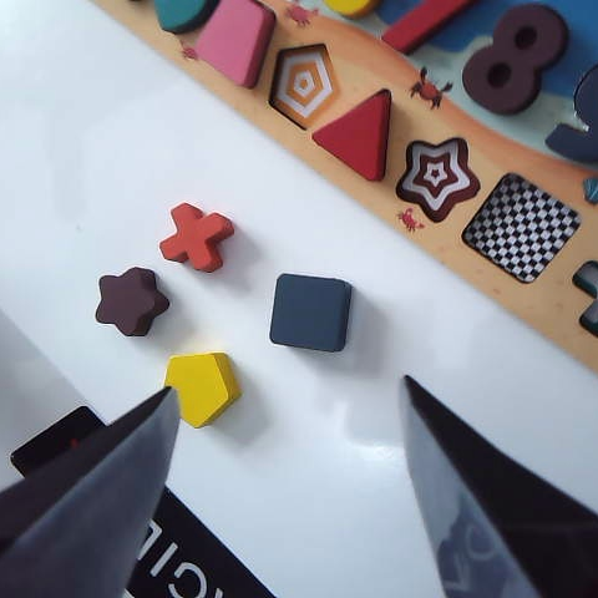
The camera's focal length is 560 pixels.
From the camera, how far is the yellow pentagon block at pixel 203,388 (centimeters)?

That's 26.7 centimeters.

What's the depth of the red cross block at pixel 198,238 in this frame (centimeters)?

The depth is 27.3 centimeters.

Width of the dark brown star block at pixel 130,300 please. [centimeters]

It measures about 3.4 centimeters.

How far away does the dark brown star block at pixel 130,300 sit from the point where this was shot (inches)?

Somewhere near 11.1 inches.

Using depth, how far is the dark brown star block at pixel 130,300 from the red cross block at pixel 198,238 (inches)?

1.9 inches

